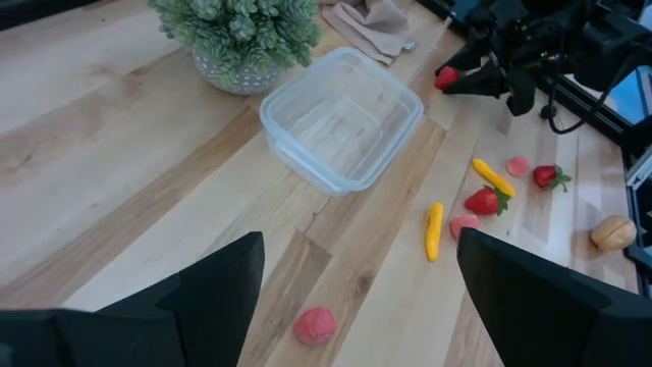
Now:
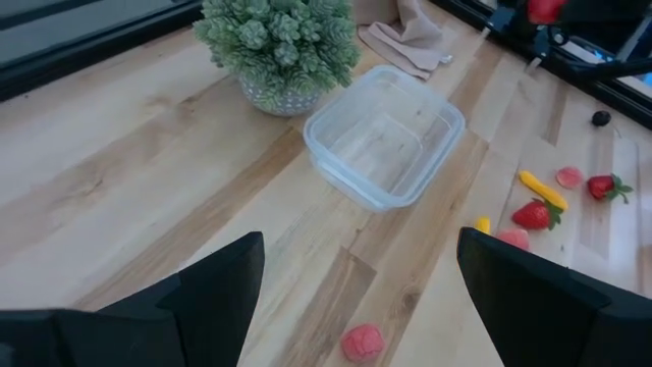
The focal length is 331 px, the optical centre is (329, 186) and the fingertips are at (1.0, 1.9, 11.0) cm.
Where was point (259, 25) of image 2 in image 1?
out of view
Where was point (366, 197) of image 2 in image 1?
[323, 180]
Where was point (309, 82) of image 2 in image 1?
[266, 59]
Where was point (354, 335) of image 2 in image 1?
[307, 317]
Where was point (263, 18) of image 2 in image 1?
out of view
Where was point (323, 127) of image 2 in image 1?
[281, 108]
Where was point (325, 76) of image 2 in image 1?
[284, 55]
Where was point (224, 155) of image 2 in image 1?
[175, 133]
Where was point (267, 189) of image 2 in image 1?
[222, 169]
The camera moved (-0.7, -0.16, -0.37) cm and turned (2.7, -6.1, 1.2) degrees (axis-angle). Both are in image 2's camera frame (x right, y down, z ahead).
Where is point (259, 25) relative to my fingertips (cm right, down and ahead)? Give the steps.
In image 1: out of view, so can't triangulate
Depth ≈ 26.2 cm
Right of the camera = (x - centre x) · depth / focal length = (259 - 329) · 26.2 / 331 = -5.5 cm
Down from the camera = (y - centre y) · depth / focal length = (25 - 186) · 26.2 / 331 = -12.7 cm
Offset = (right, down, depth) - fingertips = (-5.5, -12.7, 26.2) - (1.0, 1.9, 11.0) = (-6.5, -14.6, 15.2) cm
Between the fingers? no
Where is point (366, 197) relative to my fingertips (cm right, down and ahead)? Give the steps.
In image 1: (323, 180)
Lens distortion: small
Without the rotation = (323, 180) rotated by (-2.7, 6.1, -1.2) degrees = (358, 195)
Shift in x = 358 - 366 = -8 px, too small to triangulate
Depth ≈ 32.4 cm
Right of the camera = (x - centre x) · depth / focal length = (366 - 329) · 32.4 / 331 = 3.6 cm
Down from the camera = (y - centre y) · depth / focal length = (197 - 186) · 32.4 / 331 = 1.1 cm
Offset = (right, down, depth) - fingertips = (3.6, 1.1, 32.4) - (1.0, 1.9, 11.0) = (2.6, -0.8, 21.4) cm
Between the fingers? no
